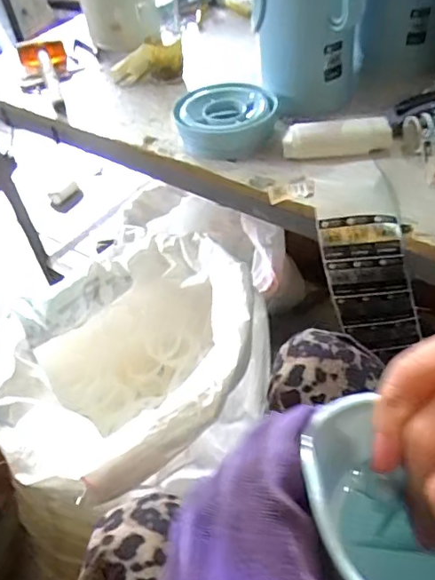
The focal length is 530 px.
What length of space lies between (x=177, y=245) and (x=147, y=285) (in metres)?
0.074

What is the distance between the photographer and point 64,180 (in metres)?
1.833

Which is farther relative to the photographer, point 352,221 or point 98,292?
point 98,292

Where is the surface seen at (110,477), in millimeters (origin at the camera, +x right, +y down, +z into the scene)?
(-112, 196, 553)

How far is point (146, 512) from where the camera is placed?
1.568 feet

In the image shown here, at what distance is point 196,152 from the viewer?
0.762 metres

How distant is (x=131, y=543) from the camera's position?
1.485 feet

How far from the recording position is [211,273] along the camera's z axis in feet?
2.434

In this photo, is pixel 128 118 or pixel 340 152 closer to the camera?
pixel 340 152

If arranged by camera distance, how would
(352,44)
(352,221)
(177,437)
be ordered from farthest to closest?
(352,44)
(352,221)
(177,437)

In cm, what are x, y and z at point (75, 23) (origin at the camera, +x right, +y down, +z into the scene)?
(-29.1, -54.7, 108.1)

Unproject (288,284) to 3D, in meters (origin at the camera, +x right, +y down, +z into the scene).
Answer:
(0.166, -0.012, 1.221)

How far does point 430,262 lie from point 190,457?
349 mm

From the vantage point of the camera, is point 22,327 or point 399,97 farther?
point 399,97

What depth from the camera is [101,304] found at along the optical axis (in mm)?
763

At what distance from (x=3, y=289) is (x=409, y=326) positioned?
1286 millimetres

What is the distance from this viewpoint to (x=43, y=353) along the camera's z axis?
2.421 feet

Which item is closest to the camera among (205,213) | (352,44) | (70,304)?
(70,304)

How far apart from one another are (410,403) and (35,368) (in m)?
0.555

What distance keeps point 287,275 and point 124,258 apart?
515 mm

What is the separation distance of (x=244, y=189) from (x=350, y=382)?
325 millimetres

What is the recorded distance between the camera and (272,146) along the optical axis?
0.775 metres

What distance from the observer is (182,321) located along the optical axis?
80.9cm
